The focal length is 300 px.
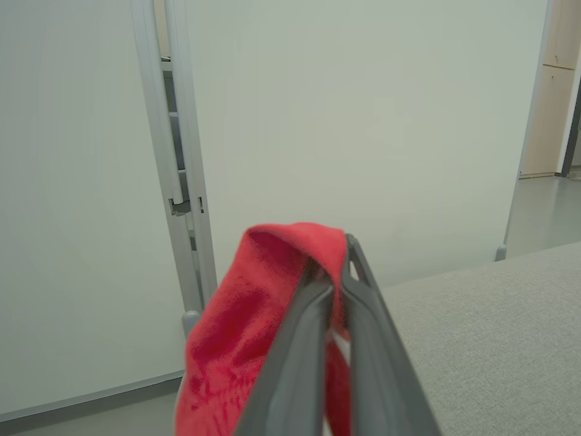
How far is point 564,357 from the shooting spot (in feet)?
1.077

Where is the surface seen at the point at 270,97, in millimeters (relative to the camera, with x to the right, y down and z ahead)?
(-41, -254, 630)

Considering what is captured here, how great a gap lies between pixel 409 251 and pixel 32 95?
91.0 centimetres

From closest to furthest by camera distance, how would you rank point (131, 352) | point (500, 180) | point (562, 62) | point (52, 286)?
point (52, 286) < point (131, 352) < point (500, 180) < point (562, 62)

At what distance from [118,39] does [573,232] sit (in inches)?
94.24

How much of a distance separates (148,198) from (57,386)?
0.469 meters

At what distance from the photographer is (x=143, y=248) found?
2.143 ft

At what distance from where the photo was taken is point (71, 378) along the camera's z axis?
0.688 meters

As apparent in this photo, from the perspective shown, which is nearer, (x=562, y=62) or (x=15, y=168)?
(x=15, y=168)

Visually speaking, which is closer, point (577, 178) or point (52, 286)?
point (52, 286)

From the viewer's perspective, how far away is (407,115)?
728 mm

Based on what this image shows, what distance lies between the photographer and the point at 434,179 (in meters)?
0.812

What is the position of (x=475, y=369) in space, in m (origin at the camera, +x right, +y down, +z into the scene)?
(0.220, 0.181, 0.327)

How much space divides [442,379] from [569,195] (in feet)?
10.307

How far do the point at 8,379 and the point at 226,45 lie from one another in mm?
814

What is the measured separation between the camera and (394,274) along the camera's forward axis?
0.870 meters

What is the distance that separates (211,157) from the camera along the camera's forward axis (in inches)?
24.98

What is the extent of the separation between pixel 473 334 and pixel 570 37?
3.911m

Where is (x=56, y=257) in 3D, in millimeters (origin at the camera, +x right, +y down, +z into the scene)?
(-448, 76, 612)

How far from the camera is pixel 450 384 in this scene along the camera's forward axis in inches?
12.29

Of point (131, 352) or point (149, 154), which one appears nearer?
point (149, 154)

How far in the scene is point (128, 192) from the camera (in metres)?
0.614

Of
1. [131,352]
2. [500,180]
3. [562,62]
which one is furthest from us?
[562,62]
